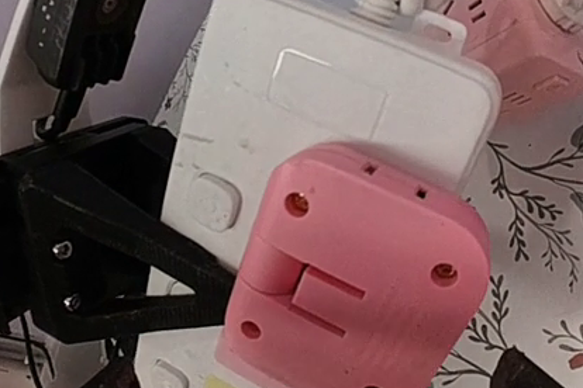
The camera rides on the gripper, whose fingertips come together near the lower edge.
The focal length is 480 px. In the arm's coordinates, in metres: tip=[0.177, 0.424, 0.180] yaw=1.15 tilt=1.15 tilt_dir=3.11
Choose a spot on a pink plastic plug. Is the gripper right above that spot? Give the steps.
Pink plastic plug: at (361, 283)
Spot straight below the gripper: (366, 385)
Error right in the image ≈ 0.010 m
Error up in the image ≈ 0.022 m
Image right, in the arm's axes = (cos(yaw), sin(yaw)) = (cos(1.15), sin(1.15)) = (0.408, 0.913)
Image up, in the arm's axes = (-sin(yaw), cos(yaw)) = (-0.913, 0.408)
Move = error right · image right + error up · image up = 0.010 · (0.408, 0.913) + 0.022 · (-0.913, 0.408) = (-0.016, 0.018) m
Goal = tip + move = (0.177, 0.424) + (-0.016, 0.018) = (0.161, 0.442) m
Distance to move = √((-0.016)² + 0.018²) = 0.024 m
Lined up (within 0.02 m)? 0.024 ≥ 0.02, so no
